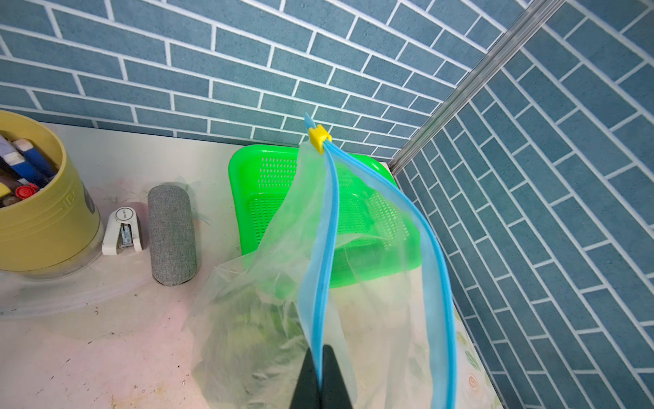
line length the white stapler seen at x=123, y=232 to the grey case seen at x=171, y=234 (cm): 6.3
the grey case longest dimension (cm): 16.1
